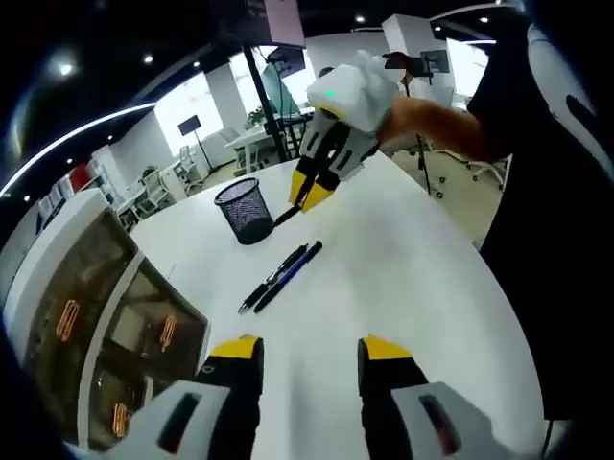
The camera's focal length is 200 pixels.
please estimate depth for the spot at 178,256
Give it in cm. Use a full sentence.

The estimated depth of the spot at 178,256 from the camera is 41.3 cm.

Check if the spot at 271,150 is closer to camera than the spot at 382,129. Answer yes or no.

no

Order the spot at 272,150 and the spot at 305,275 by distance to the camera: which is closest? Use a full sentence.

Of the two, the spot at 272,150 and the spot at 305,275, the one nearest the camera is the spot at 305,275.

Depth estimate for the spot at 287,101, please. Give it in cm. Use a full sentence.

From the viewpoint of this photo, the spot at 287,101 is 62.6 cm away.

